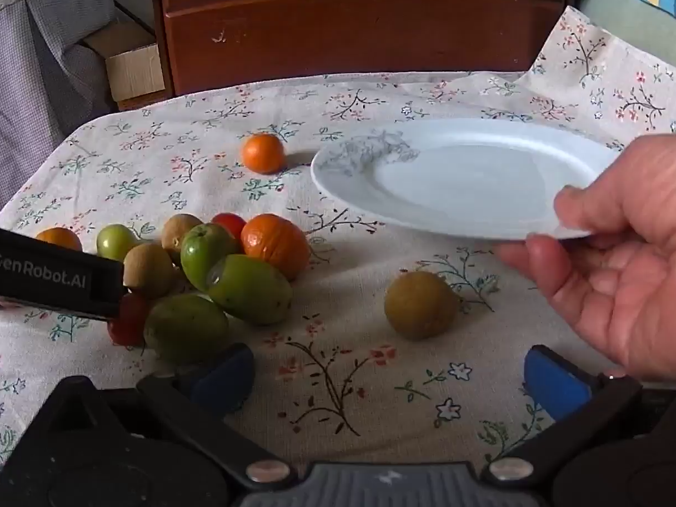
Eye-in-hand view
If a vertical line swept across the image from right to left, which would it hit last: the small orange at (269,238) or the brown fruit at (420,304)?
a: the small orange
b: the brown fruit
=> a
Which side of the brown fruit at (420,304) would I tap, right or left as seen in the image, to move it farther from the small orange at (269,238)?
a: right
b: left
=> b
